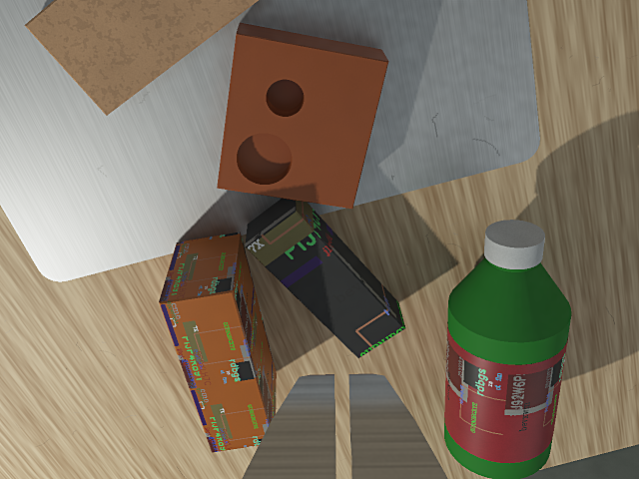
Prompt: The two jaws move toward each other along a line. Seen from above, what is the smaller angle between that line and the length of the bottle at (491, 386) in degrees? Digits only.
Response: 88

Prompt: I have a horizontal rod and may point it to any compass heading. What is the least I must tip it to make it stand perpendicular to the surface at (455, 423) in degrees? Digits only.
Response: 22

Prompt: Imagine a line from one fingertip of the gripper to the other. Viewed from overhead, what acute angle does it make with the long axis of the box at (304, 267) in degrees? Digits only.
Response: 53

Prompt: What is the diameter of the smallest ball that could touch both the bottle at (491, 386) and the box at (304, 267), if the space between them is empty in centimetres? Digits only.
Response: 2.4

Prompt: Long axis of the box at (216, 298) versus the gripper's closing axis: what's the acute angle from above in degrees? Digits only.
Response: 83

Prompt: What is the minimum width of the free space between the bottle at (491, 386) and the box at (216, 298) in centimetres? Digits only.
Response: 10.5

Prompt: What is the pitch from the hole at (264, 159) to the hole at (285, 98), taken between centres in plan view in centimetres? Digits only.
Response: 3.3

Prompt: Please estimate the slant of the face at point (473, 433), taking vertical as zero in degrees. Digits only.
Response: 47

